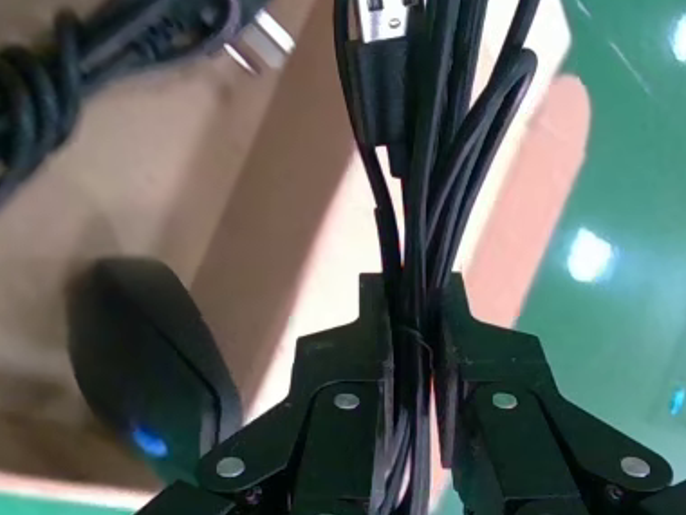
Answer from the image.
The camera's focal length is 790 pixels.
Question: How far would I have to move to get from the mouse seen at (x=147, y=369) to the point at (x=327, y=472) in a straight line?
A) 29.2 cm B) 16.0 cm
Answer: B

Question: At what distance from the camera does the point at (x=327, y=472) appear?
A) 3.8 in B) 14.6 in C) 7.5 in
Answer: A

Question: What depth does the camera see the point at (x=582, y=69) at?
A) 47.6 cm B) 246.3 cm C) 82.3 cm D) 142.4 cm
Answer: A

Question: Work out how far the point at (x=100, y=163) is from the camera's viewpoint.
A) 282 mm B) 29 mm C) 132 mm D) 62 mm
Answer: A

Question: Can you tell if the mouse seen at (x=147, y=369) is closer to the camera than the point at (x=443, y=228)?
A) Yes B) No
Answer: B

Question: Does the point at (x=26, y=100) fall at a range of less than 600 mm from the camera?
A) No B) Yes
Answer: B

